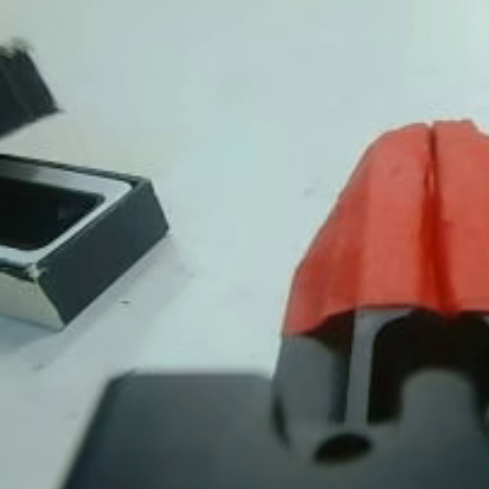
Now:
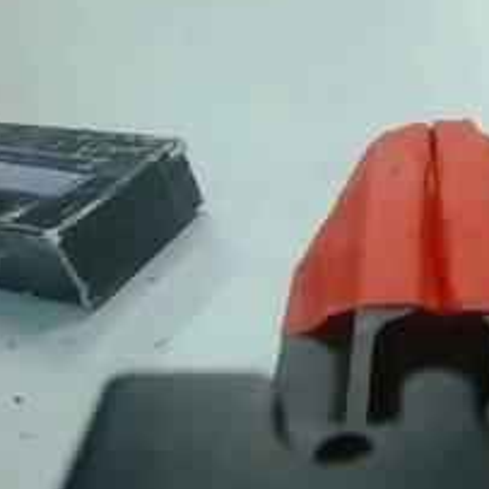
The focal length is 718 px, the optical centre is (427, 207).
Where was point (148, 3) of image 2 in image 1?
[136, 9]
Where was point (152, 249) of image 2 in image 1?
[129, 269]
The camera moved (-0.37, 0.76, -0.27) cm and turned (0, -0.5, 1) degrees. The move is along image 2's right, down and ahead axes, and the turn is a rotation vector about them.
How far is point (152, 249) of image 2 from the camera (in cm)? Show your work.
In image 1: (129, 269)
Lens distortion: small
With the camera's turn undone = (129, 269) rotated by (0, 0.5, -1) degrees = (137, 274)
Disparity in y = 274 - 249 = 25 px
Pixels from centre = 274 - 207 = 67 px
Depth = (focal length * move down - pixels from centre * move ahead) / disparity = (718 * 0.76 - 67 * (-0.27)) / 25 = (545.68 - (-18.09)) / 25 = 563.77 / 25 = 22.6 cm
